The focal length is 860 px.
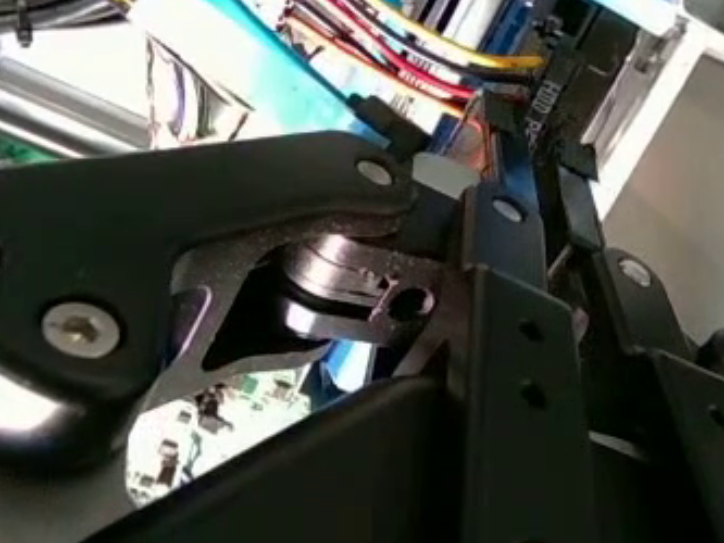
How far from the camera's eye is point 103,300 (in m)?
0.08

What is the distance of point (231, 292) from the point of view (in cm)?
10.1

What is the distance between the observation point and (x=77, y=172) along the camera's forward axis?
0.292 ft

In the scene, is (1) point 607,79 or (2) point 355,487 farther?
(1) point 607,79

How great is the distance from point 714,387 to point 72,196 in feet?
0.24

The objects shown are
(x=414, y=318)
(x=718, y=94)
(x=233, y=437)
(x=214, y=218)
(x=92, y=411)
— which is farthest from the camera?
(x=233, y=437)

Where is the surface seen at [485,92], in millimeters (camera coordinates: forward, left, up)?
(158, -23, 33)

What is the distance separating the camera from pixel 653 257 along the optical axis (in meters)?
0.26

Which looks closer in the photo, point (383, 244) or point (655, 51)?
point (383, 244)

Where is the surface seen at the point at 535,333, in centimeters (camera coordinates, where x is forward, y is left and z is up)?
(9.3, -1.9, -0.7)

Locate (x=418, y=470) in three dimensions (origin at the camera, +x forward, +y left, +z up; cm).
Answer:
(7.9, -0.5, -1.8)

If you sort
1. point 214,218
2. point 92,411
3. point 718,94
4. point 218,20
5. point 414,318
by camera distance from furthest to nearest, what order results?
point 718,94 → point 218,20 → point 414,318 → point 214,218 → point 92,411

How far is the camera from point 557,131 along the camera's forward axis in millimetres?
165

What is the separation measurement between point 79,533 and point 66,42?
0.26 metres

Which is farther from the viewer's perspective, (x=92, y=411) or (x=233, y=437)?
(x=233, y=437)

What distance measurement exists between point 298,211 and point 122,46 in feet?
0.74

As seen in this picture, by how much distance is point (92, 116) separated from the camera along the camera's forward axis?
0.31m

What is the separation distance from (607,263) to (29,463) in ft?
0.28

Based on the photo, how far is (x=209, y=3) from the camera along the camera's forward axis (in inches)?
5.77

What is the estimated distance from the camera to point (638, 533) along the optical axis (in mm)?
81

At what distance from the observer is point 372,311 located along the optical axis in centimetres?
11.4
